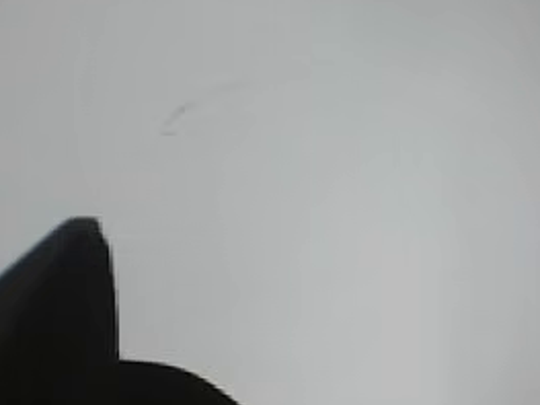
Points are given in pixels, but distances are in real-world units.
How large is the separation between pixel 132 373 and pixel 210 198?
0.073m

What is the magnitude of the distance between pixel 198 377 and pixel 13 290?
0.297 m

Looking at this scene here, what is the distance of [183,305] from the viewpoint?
0.391m

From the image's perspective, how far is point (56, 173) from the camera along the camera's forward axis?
0.393 m

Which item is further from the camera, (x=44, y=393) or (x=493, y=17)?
(x=493, y=17)

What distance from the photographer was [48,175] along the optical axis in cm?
39.4

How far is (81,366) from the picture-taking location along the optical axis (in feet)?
0.373

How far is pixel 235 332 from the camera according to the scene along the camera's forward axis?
0.389 m

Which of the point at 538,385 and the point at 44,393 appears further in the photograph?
the point at 538,385

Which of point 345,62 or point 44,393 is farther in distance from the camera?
point 345,62

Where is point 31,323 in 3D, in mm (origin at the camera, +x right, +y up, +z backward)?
(-22, -11, -100)

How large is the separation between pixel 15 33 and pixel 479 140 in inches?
6.99

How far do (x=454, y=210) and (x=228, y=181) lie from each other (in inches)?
3.31

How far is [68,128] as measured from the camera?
0.389 meters

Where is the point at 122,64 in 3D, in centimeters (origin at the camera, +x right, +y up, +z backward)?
(-5.5, 5.1, -38.0)

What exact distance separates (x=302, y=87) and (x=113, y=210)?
0.280 ft

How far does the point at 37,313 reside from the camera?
0.101 metres

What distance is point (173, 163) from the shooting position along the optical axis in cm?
38.3

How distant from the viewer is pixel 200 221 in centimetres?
38.5

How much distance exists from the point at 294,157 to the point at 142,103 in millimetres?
60

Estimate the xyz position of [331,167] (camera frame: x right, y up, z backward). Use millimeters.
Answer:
(22, 13, -371)
